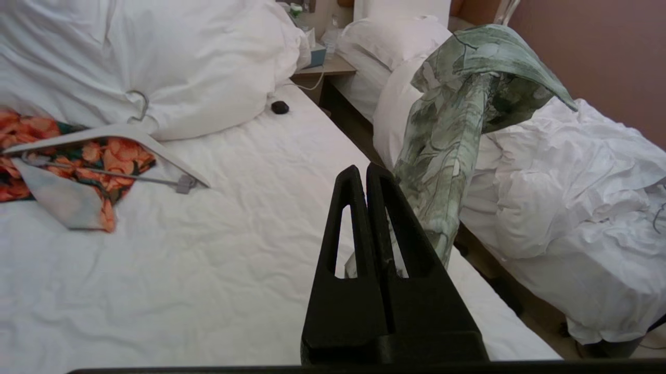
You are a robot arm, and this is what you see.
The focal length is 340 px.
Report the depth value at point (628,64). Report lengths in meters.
Around 2.046 m.
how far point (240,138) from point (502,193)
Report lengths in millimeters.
I'd say 891 mm.
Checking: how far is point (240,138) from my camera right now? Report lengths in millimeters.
Roughly 1017 mm from the viewpoint.
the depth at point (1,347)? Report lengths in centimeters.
50.5 cm, roughly.
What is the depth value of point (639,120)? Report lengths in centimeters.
Its depth is about 206.8 cm.
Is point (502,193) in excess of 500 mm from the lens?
yep
